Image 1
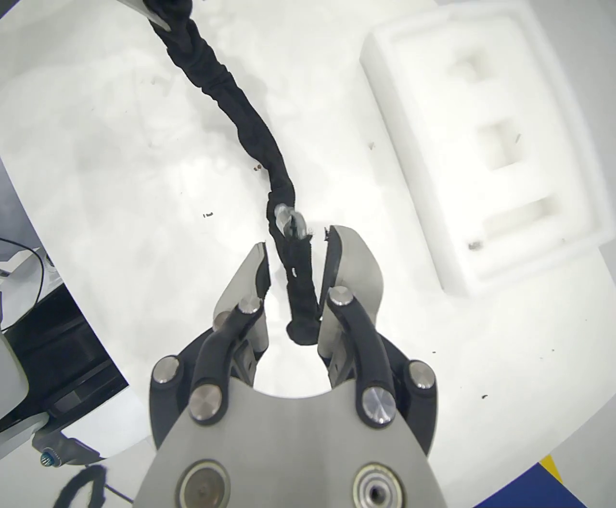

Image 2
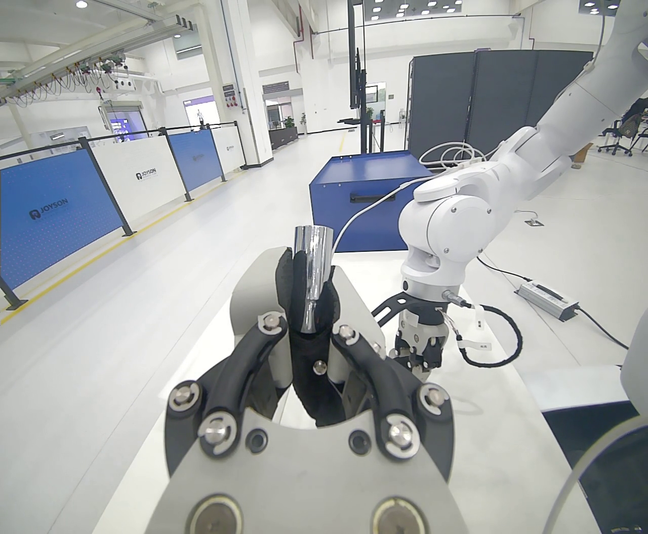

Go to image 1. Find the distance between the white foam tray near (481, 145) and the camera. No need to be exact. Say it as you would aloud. twenty-three centimetres
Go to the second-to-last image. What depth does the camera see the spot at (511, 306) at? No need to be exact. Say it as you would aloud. twenty-six centimetres
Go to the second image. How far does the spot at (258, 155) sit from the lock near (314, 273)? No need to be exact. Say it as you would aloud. six hundred seventy-nine centimetres
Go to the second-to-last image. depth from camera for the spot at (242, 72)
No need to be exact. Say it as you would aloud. twenty-seven centimetres
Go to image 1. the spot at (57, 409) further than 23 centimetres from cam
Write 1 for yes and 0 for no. 1
